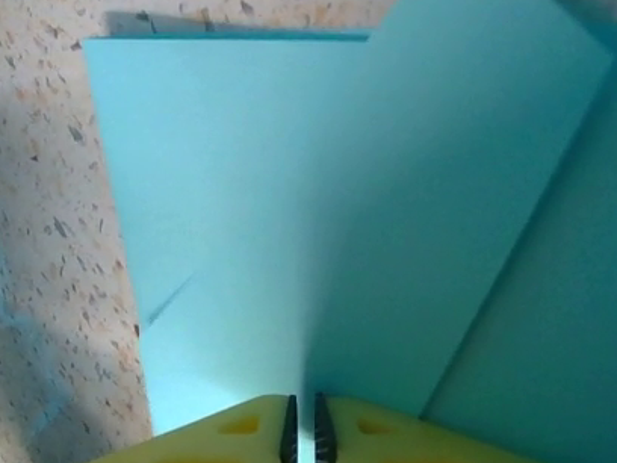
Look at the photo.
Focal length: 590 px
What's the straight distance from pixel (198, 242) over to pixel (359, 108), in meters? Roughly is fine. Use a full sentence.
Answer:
Taking depth into account, pixel (198, 242) and pixel (359, 108) are 0.04 m apart.
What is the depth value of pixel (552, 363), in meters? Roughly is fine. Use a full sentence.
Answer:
In camera coordinates, pixel (552, 363) has a depth of 0.07 m.
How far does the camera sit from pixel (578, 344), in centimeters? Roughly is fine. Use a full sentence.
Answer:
From where the picture was taken, pixel (578, 344) is about 6 cm away.
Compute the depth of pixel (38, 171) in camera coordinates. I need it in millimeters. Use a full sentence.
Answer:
Seen from the camera, pixel (38, 171) lies at a depth of 128 mm.
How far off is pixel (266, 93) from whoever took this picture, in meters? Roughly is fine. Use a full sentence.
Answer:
The distance between the lens and pixel (266, 93) is 0.08 m.
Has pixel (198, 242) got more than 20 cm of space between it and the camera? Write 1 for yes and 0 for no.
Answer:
0
